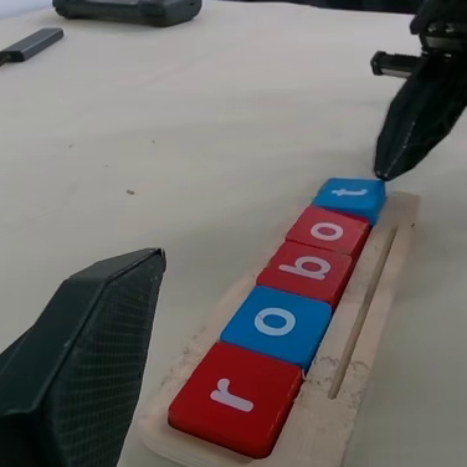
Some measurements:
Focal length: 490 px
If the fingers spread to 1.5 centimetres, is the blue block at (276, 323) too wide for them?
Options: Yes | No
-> Yes
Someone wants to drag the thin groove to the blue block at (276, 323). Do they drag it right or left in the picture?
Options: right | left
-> left
